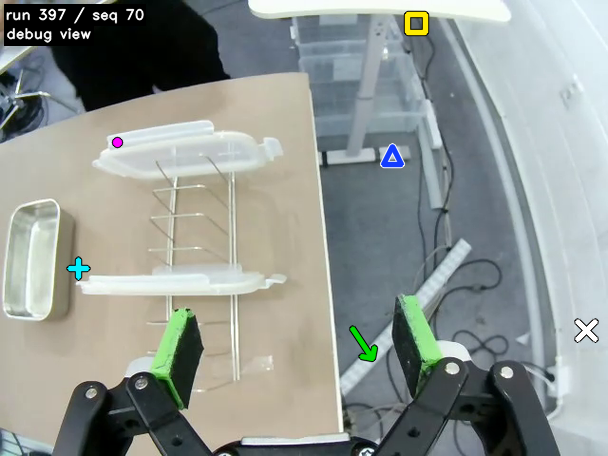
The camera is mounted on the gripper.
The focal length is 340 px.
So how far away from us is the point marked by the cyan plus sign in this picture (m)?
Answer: 0.46 meters
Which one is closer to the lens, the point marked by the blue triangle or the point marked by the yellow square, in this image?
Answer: the point marked by the blue triangle
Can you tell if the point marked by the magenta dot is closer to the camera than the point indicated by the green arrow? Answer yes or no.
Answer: yes
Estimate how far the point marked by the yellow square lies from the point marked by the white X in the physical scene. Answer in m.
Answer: 1.86 meters
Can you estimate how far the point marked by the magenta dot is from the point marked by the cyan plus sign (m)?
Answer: 0.26 meters
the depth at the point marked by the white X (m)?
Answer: 0.93 meters
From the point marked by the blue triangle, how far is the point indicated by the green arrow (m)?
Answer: 0.86 meters
